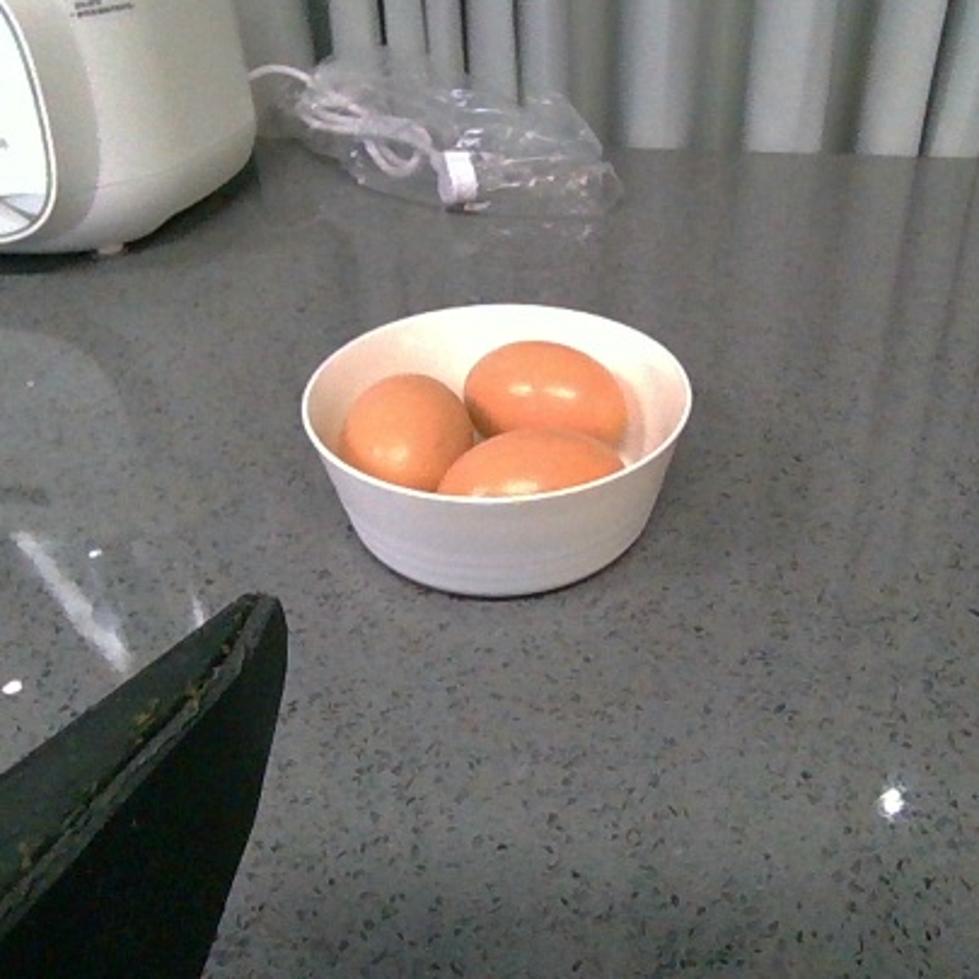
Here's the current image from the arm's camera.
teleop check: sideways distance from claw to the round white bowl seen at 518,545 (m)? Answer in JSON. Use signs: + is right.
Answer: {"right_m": -0.026}
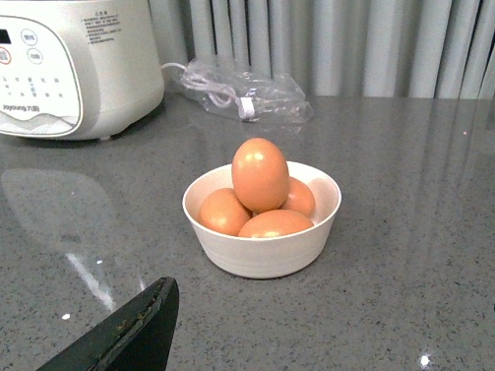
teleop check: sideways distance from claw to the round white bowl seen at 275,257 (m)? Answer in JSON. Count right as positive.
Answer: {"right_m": -0.025}
